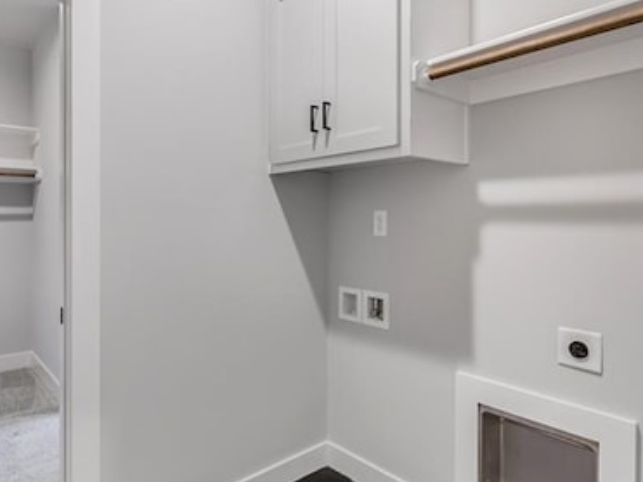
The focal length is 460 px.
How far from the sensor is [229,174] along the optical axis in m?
1.91

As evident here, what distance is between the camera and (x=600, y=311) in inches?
60.1

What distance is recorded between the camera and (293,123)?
1878mm

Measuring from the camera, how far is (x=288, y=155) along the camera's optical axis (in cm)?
191

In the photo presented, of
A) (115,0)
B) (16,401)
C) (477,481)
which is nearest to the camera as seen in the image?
(115,0)

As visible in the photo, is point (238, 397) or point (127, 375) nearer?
point (127, 375)

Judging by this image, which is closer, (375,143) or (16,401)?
(375,143)

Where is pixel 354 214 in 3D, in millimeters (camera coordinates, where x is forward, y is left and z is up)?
(2213, -145, 134)

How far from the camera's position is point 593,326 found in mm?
1540

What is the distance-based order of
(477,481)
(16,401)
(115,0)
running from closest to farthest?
(115,0) → (477,481) → (16,401)

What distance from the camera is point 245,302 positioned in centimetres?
200

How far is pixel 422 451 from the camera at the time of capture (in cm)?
199

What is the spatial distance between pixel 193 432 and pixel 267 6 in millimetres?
1828

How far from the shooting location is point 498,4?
5.52ft

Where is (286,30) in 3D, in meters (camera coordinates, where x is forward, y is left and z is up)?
(1.89, 0.15, 0.89)

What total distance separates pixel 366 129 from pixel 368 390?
122cm

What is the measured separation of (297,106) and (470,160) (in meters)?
0.70

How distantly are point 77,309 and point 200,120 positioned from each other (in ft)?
2.75

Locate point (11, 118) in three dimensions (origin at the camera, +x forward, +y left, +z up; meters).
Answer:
(3.45, 2.48, 0.98)

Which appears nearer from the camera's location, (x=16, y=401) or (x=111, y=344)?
(x=111, y=344)

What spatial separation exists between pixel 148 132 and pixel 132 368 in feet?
2.84

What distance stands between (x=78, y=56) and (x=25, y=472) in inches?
79.2

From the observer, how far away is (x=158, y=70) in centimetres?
166
